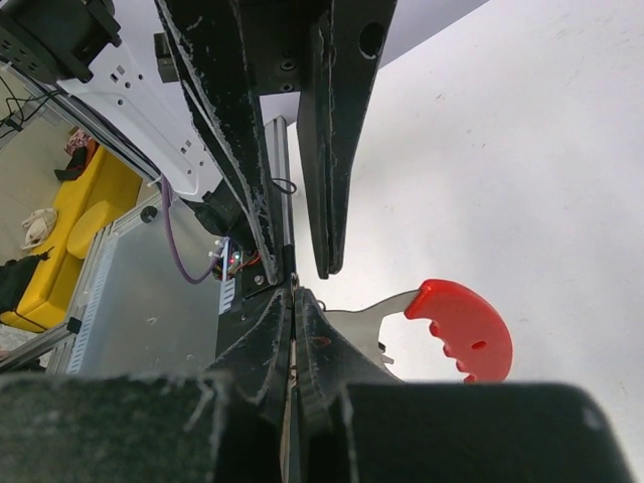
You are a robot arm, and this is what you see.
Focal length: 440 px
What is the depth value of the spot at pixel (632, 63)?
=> Roughly 0.476m.
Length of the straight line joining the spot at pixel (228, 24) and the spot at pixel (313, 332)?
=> Approximately 0.082m.
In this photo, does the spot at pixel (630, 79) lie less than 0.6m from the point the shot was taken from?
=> yes
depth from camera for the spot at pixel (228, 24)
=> I'd say 0.113m.
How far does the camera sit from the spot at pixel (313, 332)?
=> About 0.101m from the camera.
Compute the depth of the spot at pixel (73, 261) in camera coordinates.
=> That's 2.360m.
